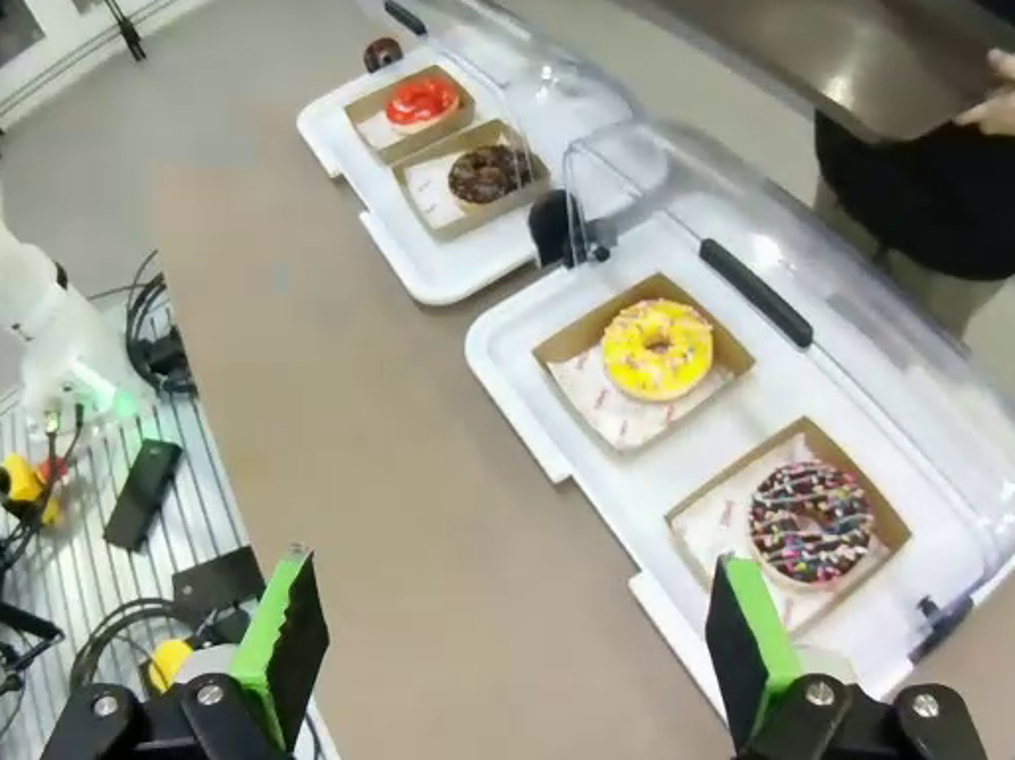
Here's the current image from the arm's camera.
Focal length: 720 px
Query: width of the yellow donut at (660,346) in mm? Tell me briefly.
Result: Roughly 91 millimetres.
Query: What's the distance from my viewpoint to the sprinkled donut at (808,510) in mm? Answer in a sentence.
Result: That's 469 millimetres.
Query: Say the depth of the yellow donut at (660,346). Report lengths in mm. Answer in a sentence.
Result: Its depth is about 596 millimetres.
Query: The sprinkled donut at (808,510) to the yellow donut at (660,346), how far in mm? Tell me briefly.
Result: Just about 193 millimetres.
